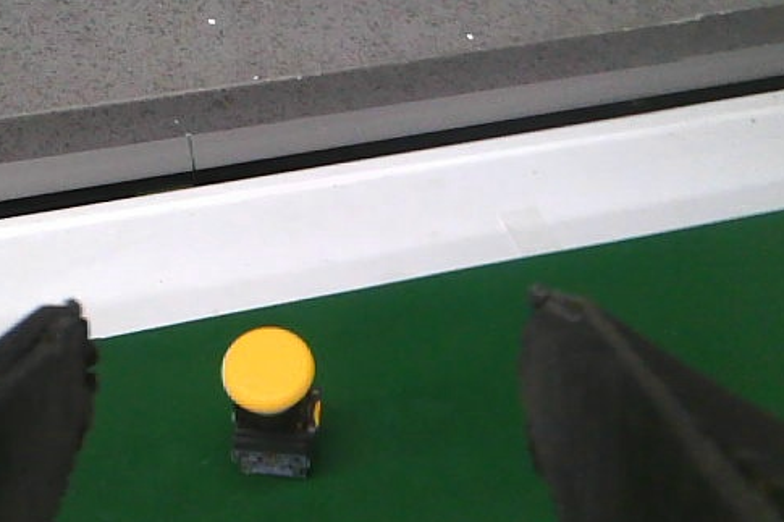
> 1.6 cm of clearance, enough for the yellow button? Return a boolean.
False
